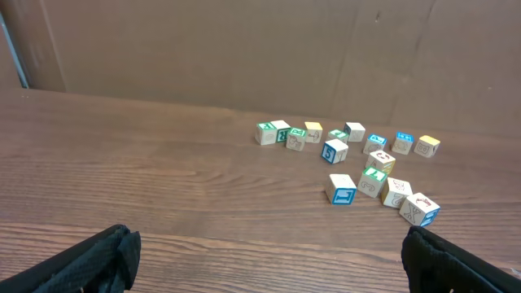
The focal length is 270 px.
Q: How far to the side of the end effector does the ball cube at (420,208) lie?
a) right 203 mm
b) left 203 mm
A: a
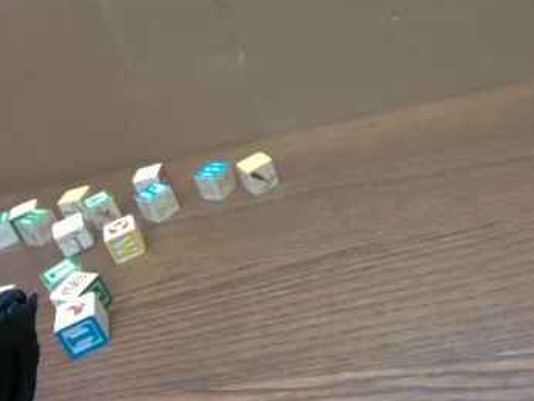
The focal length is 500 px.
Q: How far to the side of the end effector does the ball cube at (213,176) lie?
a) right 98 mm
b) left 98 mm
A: b
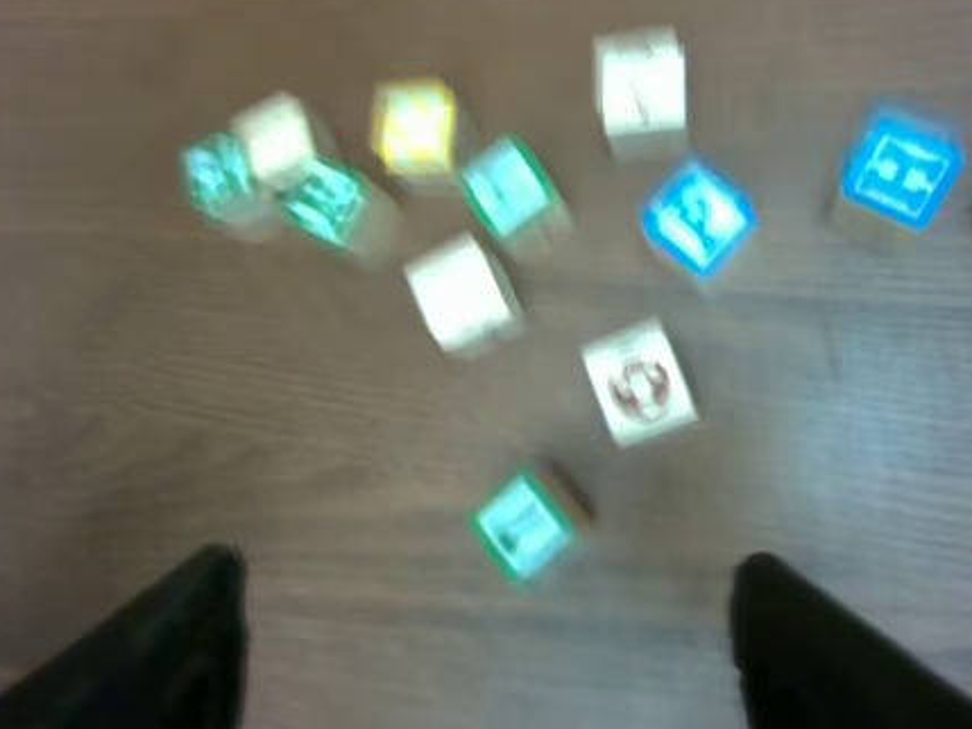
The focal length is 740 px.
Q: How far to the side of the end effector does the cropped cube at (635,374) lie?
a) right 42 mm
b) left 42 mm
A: a
